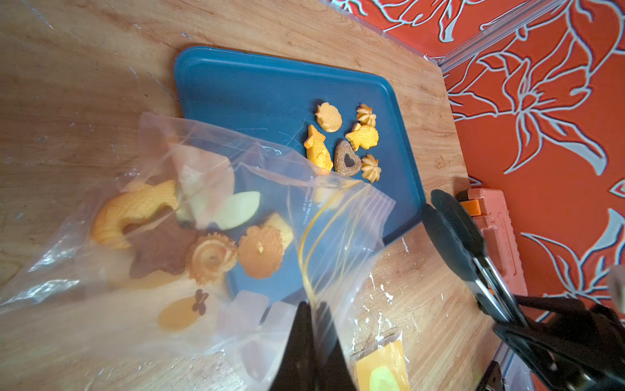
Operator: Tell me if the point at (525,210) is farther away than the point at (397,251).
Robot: yes
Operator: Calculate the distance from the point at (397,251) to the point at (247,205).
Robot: 26.4 cm
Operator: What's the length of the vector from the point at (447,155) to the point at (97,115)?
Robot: 64.7 cm
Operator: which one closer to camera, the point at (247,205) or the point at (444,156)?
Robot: the point at (247,205)
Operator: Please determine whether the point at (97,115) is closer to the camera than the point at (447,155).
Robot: yes
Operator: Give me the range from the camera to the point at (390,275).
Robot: 34.5 cm
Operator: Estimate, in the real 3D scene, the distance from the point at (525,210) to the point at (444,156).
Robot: 28.9 cm
